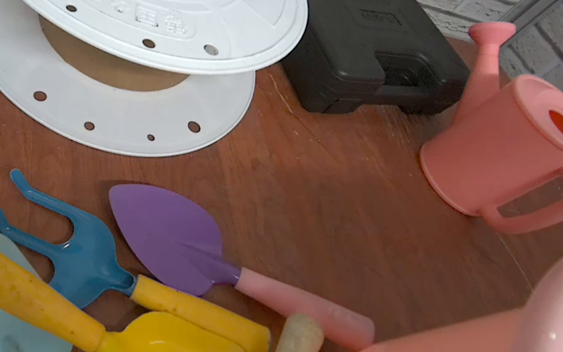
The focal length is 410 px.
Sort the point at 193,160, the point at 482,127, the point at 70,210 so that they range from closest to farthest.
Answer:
1. the point at 70,210
2. the point at 193,160
3. the point at 482,127

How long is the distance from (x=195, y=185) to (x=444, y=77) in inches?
13.28

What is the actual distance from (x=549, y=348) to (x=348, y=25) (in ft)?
1.21

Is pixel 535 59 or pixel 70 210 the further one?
pixel 535 59

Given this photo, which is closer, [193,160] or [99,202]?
[99,202]

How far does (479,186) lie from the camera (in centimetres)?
51.0

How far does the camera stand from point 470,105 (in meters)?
0.52

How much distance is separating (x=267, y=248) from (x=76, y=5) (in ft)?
0.76

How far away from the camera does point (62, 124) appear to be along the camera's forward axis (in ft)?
0.98

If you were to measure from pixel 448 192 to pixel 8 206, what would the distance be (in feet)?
1.48

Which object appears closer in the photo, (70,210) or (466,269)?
(70,210)

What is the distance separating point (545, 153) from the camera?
46.4 centimetres

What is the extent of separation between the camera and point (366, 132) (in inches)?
20.36

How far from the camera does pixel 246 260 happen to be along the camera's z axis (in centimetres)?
34.3

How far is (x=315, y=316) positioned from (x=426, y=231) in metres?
0.20

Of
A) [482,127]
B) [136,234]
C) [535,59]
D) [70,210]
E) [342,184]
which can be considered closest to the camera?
[70,210]

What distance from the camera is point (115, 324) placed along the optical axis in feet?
0.86

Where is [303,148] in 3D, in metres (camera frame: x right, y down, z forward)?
(0.018, -0.027, 0.446)

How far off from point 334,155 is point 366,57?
100 millimetres

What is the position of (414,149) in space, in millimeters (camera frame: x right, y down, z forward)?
(144, -32, 550)

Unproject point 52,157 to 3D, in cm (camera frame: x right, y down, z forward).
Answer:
(-17.4, -1.2, 28.4)

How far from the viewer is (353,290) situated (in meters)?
0.39

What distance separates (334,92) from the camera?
1.505ft
